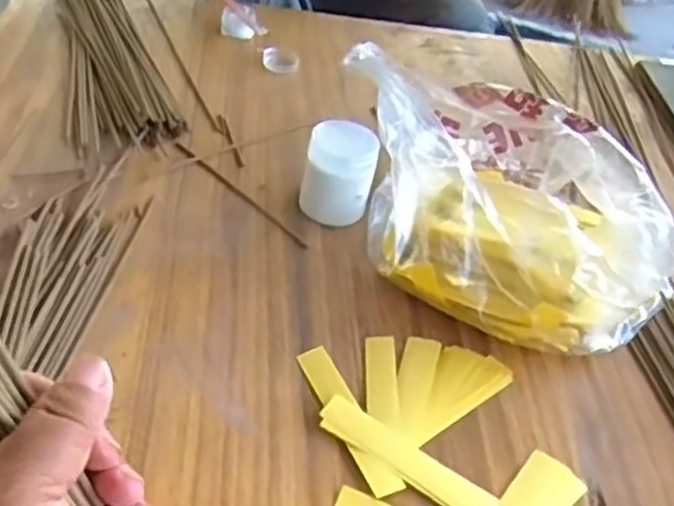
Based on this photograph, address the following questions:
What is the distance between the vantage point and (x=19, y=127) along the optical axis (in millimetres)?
611

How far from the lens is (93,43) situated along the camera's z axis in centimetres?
70.8

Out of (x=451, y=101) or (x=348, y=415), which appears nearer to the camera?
(x=348, y=415)

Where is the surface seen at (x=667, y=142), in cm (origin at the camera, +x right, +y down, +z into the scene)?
(34.0, -11.4, 75.7)

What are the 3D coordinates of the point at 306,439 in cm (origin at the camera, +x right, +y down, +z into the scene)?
(-1.9, 11.3, 44.0)

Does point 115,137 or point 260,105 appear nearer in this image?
point 115,137

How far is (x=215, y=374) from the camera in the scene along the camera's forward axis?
467 mm

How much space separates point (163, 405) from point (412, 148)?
10.31 inches

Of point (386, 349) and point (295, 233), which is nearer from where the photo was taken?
point (386, 349)

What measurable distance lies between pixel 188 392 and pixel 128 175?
0.21 meters

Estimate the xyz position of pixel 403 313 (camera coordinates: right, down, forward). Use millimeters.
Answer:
(49, 44, 535)

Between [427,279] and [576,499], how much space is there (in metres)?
0.17

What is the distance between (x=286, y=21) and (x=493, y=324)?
0.49m

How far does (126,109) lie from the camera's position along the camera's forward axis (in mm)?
638

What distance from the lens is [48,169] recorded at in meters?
0.58

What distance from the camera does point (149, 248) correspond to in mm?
533

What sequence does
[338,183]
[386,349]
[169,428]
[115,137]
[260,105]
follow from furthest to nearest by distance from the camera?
[260,105]
[115,137]
[338,183]
[386,349]
[169,428]

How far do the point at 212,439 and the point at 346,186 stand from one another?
0.746 feet

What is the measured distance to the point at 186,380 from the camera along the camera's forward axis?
45.9cm

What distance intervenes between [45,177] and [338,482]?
335 mm

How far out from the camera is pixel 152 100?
2.101 ft

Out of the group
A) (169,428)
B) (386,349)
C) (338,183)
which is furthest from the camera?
(338,183)

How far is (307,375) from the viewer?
47.6cm
